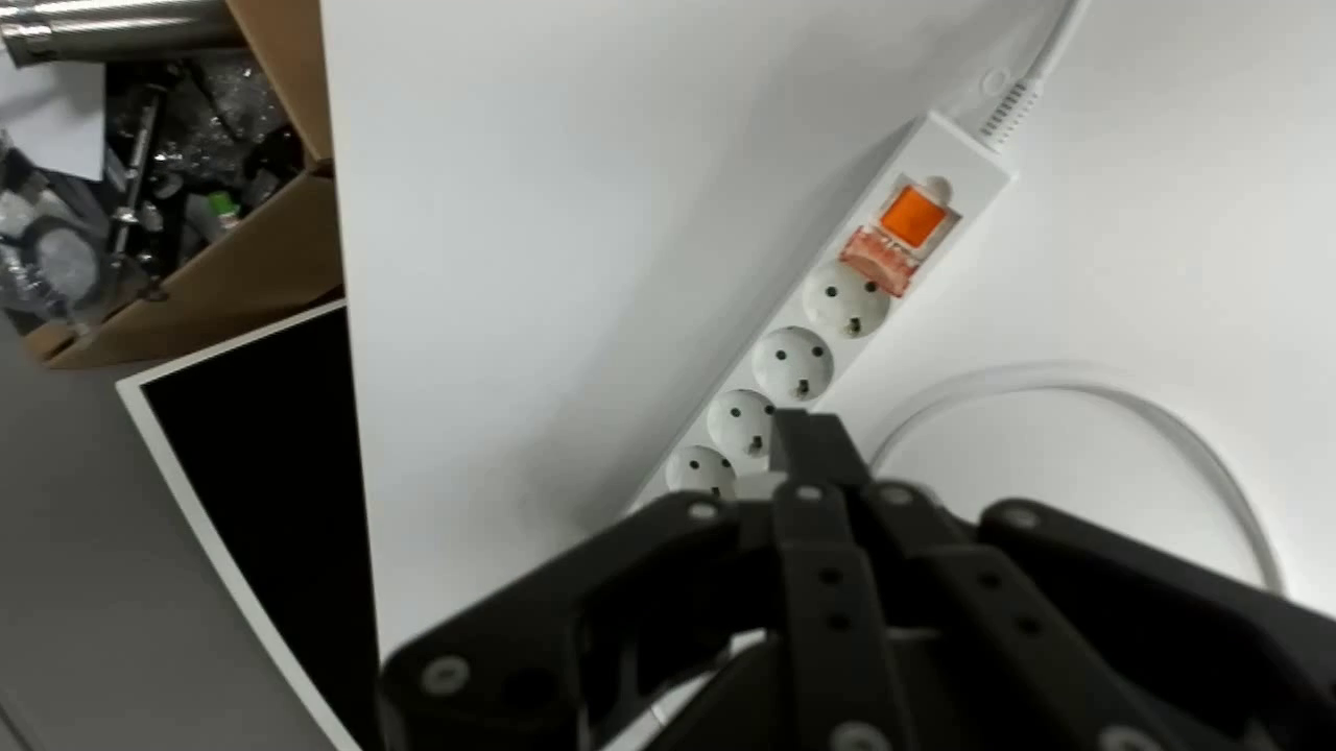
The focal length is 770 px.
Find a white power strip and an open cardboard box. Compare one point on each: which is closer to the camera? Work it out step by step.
White power strip: at (789, 364), depth ≈ 38.7 cm
Open cardboard box: at (252, 260), depth ≈ 91.9 cm
Compare the depths: 38.7 < 91.9
Answer: white power strip
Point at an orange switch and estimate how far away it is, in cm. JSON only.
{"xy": [912, 217], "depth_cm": 33.6}
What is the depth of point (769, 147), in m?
0.382
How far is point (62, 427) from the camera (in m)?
0.947
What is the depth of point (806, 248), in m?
0.393
